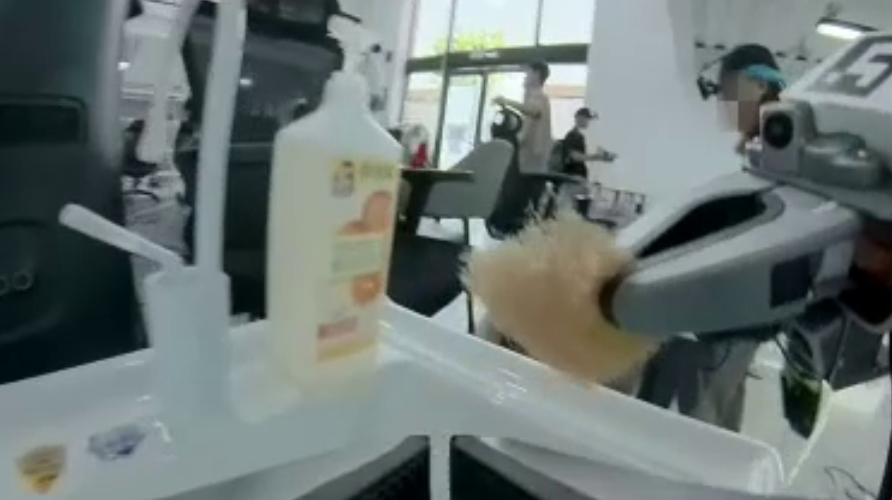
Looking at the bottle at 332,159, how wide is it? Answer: approx. 10.3 cm
